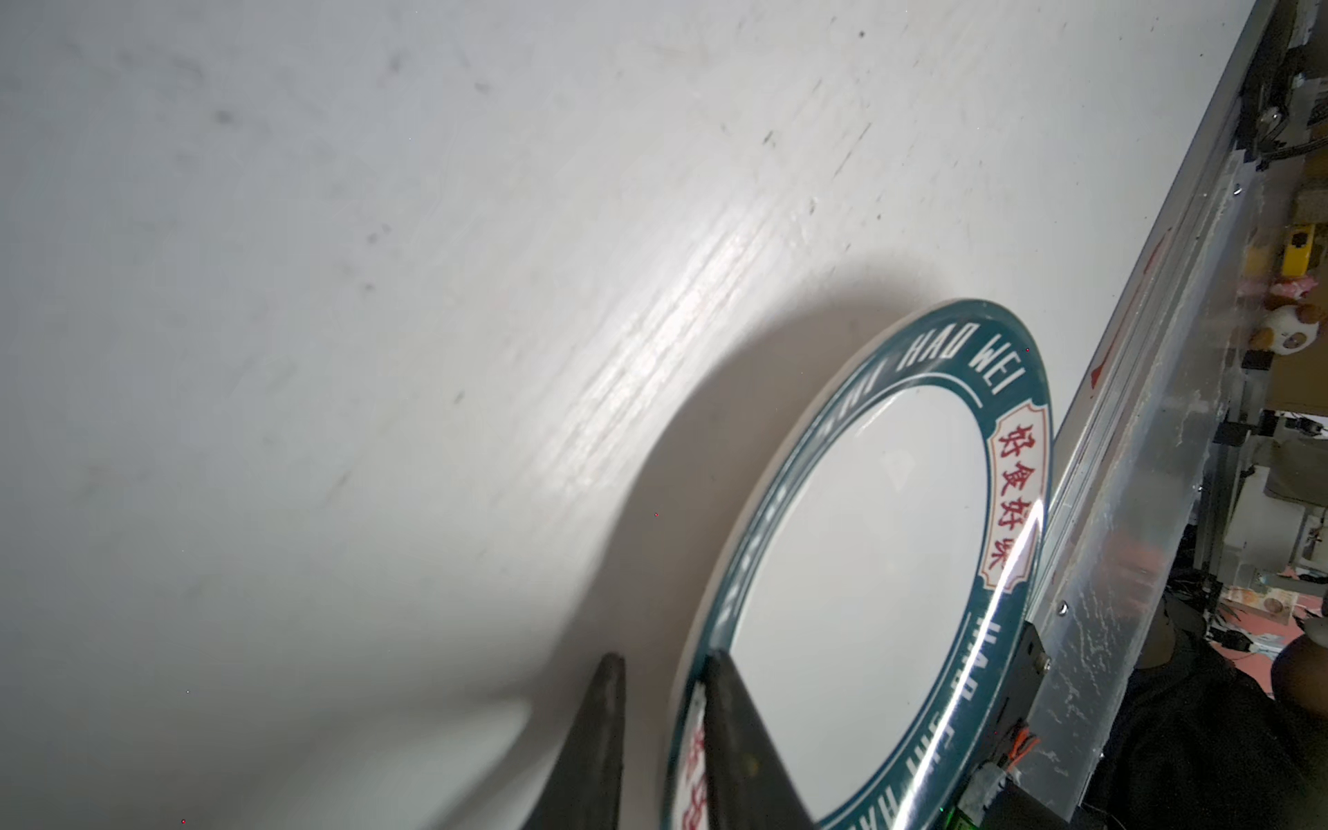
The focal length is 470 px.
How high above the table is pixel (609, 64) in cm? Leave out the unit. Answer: 0.0
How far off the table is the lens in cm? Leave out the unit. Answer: 6.9
